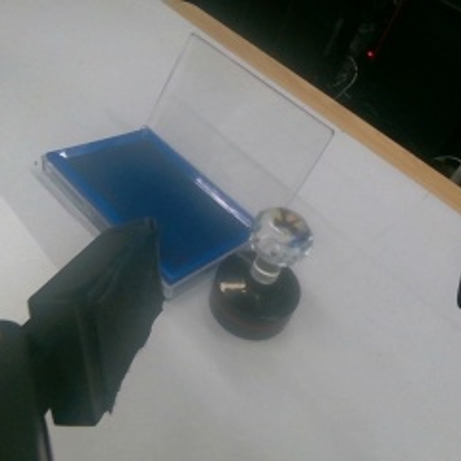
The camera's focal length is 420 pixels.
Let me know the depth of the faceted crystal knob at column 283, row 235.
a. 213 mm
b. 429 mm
a. 213 mm
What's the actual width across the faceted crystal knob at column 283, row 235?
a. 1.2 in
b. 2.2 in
a. 1.2 in
